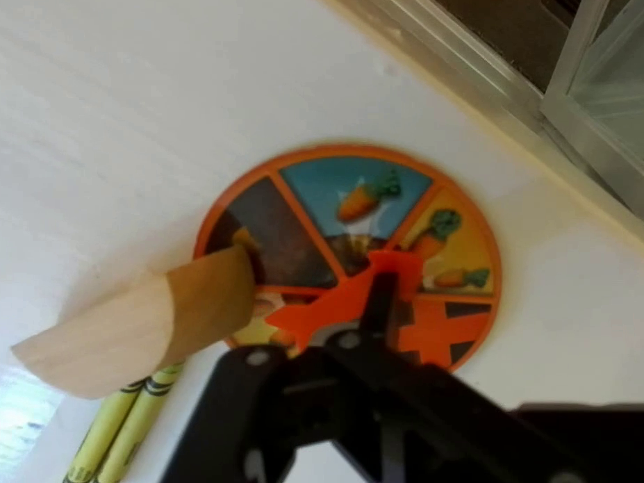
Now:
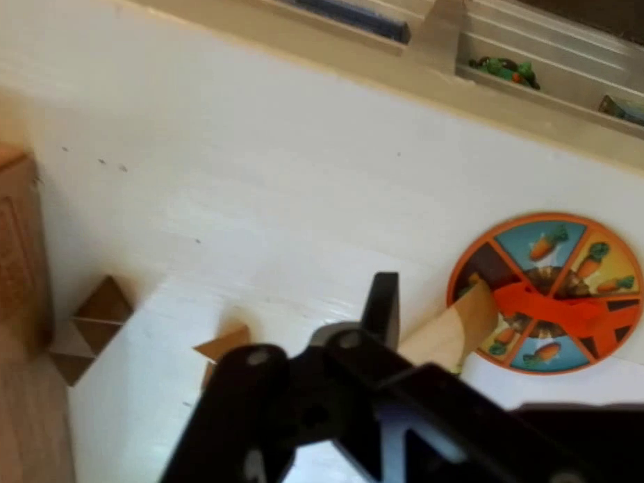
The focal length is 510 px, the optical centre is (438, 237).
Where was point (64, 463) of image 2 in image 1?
out of view
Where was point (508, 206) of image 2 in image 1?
[318, 127]
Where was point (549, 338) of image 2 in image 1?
hidden
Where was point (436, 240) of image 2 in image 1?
[183, 149]
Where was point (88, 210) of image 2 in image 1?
out of view
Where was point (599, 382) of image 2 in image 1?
hidden
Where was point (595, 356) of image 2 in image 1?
hidden
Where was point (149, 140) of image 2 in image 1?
out of view
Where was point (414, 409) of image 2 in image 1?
on the gripper
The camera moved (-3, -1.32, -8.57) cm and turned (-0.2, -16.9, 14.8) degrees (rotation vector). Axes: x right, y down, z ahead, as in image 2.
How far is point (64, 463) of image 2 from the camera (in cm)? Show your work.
Match in image 1: out of view, so can't triangulate
Estimated depth ≈ 32.5 cm
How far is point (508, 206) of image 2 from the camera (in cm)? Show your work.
Match in image 1: (318, 127)
Lens distortion: small
With the camera's turn undone = (318, 127) rotated by (0.2, 16.9, -14.8) degrees = (445, 143)
Disparity in x = 445 - 508 = -63 px
Pixels from centre = 445 - 438 = 7 px
Depth = (focal length × move right - pixels from centre × move ahead) / disparity = (510 × (-3) - 7 × (-8.57)) / (-63) = (-1530 - (-59.99)) / (-63) = -1470.01 / (-63) = 23.3 cm
